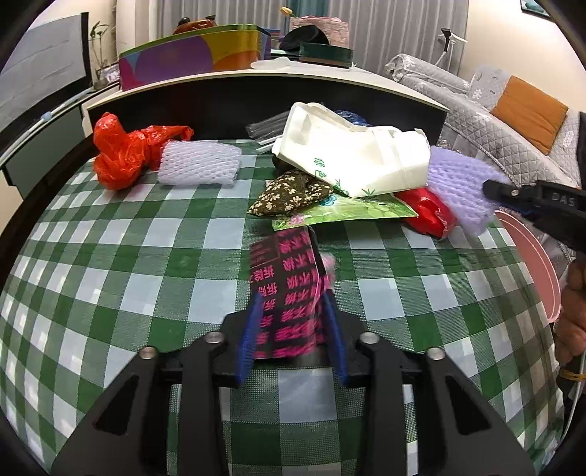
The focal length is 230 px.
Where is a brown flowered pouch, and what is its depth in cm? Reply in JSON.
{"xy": [292, 190], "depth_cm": 16.4}
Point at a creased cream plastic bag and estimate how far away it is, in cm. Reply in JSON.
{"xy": [361, 161], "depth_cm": 19.5}
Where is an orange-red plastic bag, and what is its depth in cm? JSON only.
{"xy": [125, 152], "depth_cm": 17.7}
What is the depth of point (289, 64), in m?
0.319
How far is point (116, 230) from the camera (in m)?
0.167
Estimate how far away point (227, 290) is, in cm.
14.3
